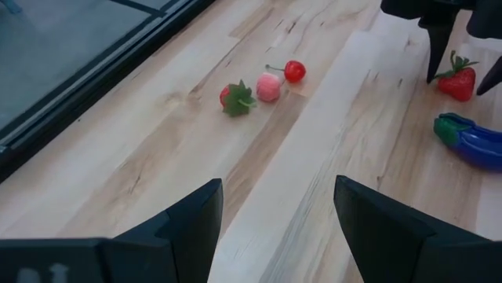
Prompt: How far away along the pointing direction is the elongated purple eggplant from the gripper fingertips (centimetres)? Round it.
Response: 11 cm

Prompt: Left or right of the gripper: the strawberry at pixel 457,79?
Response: right

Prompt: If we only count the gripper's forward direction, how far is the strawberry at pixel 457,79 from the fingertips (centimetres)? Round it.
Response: 18 cm

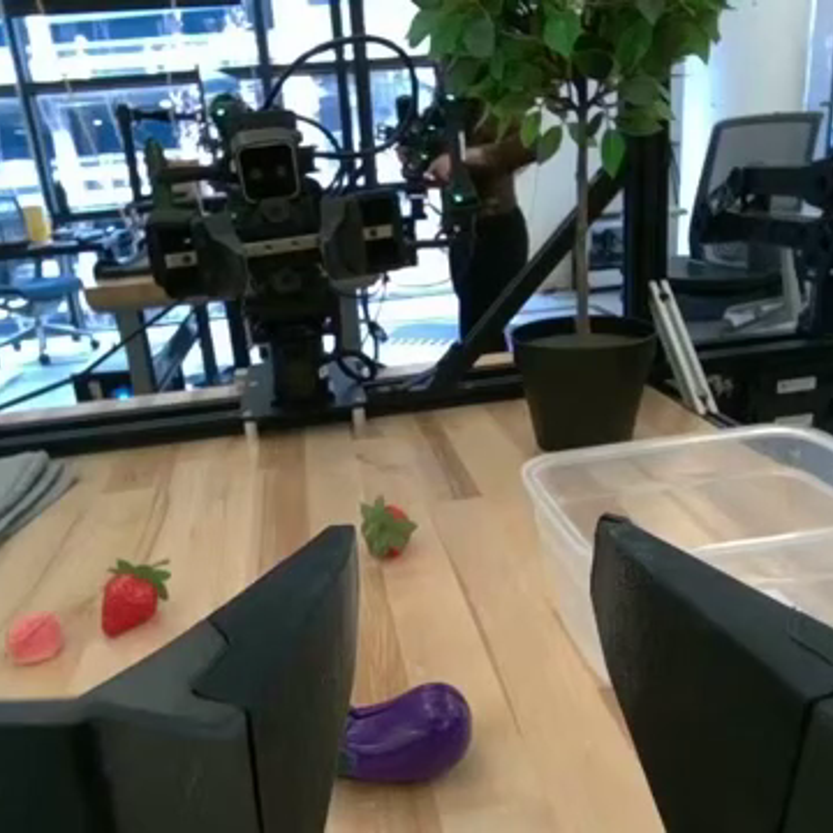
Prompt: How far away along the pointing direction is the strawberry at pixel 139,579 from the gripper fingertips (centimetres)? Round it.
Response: 29 cm

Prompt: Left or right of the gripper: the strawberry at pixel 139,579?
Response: left

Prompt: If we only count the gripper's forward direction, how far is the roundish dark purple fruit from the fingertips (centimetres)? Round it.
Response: 14 cm

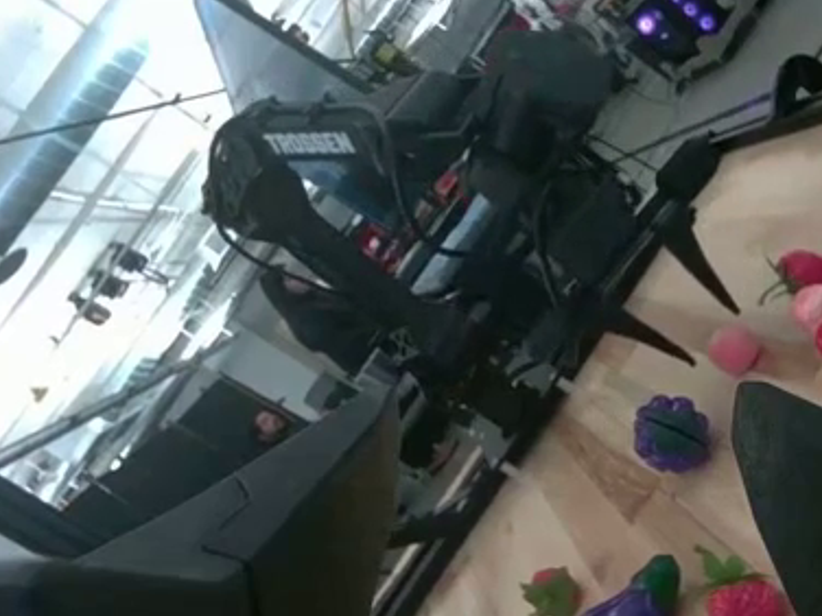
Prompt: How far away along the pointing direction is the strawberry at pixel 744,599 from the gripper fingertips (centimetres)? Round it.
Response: 15 cm

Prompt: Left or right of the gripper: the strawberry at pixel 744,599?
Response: right

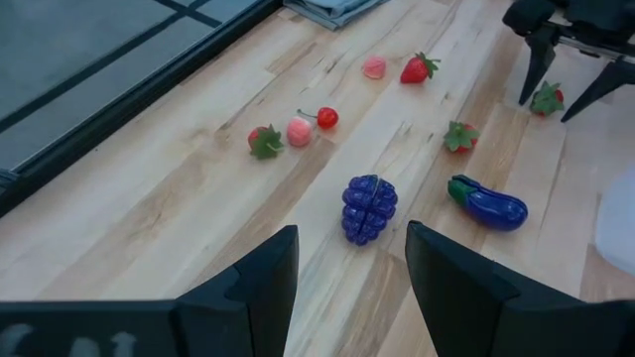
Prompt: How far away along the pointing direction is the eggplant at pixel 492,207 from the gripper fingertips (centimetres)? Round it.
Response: 18 cm

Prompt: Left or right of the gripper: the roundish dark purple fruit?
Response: right

